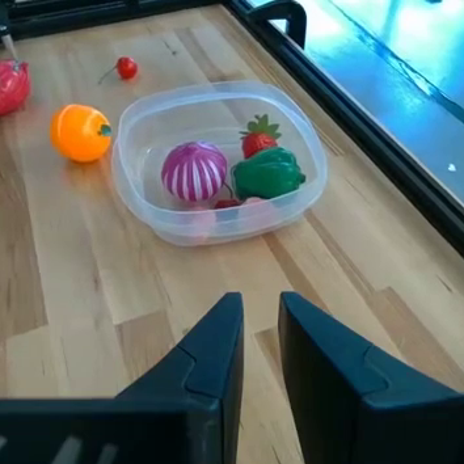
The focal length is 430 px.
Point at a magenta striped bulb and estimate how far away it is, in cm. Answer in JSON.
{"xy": [195, 165], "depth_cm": 35.0}
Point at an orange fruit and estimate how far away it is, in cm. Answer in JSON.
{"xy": [81, 130], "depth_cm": 38.6}
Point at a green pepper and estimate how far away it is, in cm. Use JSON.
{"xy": [268, 176], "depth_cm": 34.7}
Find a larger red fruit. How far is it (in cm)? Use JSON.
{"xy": [3, 85], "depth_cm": 44.0}
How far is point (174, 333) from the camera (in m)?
0.303
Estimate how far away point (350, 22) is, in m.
2.575
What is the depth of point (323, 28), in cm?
253.3
